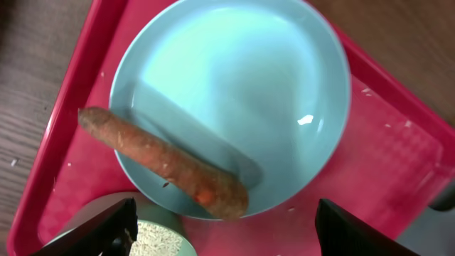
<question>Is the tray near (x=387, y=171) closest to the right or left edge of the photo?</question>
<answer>right</answer>
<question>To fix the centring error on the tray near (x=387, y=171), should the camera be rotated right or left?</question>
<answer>right</answer>
